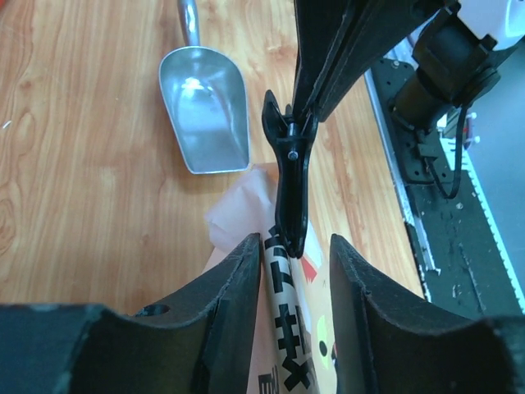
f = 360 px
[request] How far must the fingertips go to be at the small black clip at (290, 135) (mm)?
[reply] 45 millimeters
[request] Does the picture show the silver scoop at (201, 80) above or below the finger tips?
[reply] Above
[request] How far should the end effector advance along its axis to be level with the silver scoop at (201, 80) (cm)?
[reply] 24.5 centimeters
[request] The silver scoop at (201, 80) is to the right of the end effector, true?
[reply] Nope
